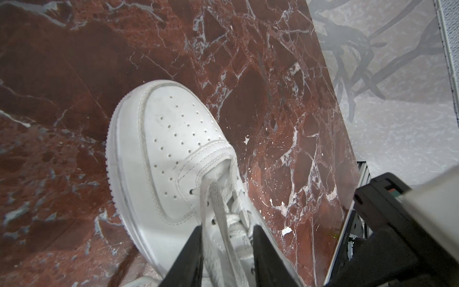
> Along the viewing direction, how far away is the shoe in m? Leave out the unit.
0.113
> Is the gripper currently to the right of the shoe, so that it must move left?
Yep
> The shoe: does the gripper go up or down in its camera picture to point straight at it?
up
